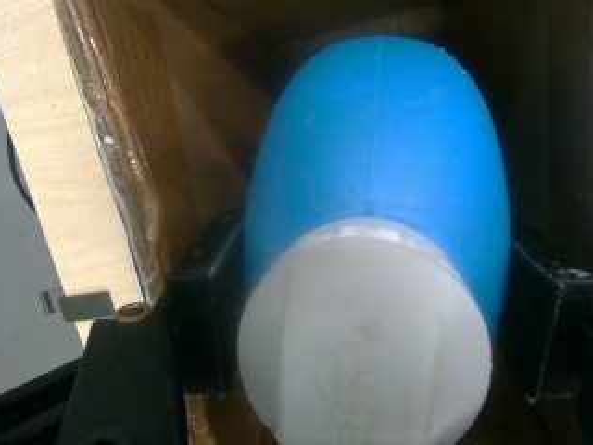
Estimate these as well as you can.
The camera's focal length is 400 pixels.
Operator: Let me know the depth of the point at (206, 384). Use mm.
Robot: 77 millimetres
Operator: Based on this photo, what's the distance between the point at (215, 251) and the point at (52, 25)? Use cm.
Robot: 26.3 centimetres
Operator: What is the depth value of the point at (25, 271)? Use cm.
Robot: 110.1 centimetres
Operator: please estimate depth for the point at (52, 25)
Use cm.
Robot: 26.3 centimetres
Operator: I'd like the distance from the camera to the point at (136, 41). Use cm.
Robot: 9.3 centimetres
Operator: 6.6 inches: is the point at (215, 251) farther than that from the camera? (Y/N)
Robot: N
